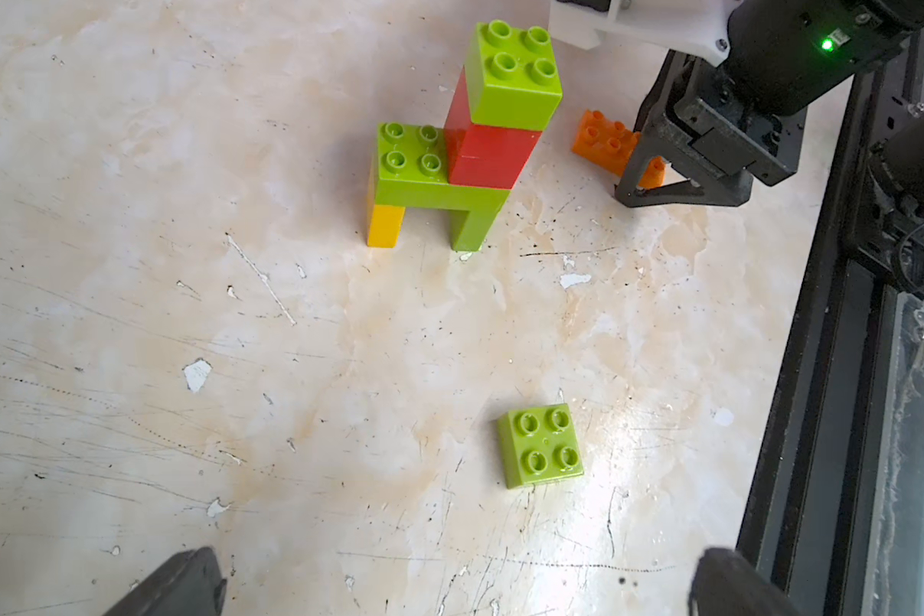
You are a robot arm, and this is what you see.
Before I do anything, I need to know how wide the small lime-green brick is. 1.4 inches.
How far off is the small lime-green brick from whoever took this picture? 9.3 inches.
